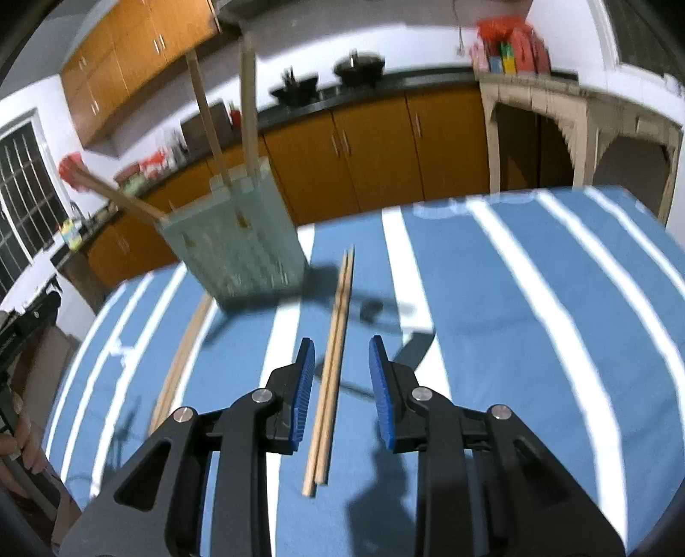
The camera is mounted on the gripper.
pixel of the holder ... (240, 249)
distance from camera to the spot at pixel (451, 294) ... 24.1 cm.
